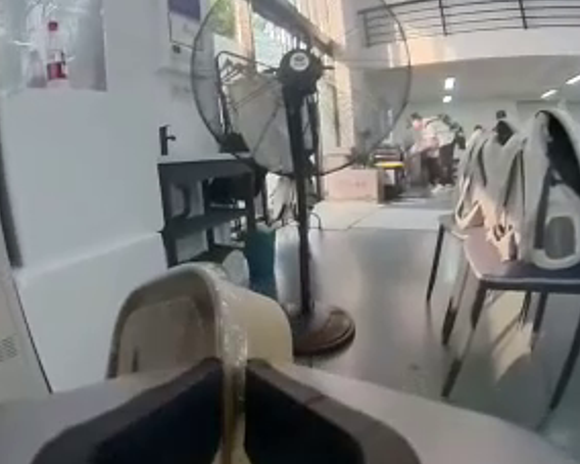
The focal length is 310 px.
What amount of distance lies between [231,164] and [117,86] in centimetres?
69.9

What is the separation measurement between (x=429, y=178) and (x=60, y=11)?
18.158ft

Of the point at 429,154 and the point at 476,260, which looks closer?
the point at 476,260

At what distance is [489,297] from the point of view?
57.11 inches

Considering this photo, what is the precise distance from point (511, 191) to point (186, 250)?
1.65 meters

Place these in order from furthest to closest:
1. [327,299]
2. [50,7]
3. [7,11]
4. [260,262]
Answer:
[260,262] > [327,299] > [50,7] > [7,11]

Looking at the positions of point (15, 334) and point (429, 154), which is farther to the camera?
point (429, 154)

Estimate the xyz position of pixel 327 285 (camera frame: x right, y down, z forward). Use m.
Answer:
(0.219, 0.304, 1.767)

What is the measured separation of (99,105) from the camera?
2.519 feet

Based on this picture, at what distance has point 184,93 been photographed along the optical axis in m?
1.66

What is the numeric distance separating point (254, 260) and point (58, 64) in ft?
4.86

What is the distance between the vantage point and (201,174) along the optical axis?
1.34m

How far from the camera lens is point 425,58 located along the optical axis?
4.81 meters

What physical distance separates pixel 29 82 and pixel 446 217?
167.4 centimetres

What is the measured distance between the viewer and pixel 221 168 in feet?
4.83

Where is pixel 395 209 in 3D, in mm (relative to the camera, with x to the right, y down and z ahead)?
(1283, -262, 3709)

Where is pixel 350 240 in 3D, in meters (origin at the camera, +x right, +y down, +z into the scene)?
(0.512, 0.071, 2.618)

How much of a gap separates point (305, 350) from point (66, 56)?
129.8 cm

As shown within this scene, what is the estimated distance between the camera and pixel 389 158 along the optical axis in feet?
15.53

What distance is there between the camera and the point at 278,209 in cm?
281.7

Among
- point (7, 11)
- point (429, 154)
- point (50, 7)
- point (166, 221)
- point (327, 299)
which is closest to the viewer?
point (7, 11)

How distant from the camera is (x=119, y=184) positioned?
0.88 meters

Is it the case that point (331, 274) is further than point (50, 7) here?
Yes
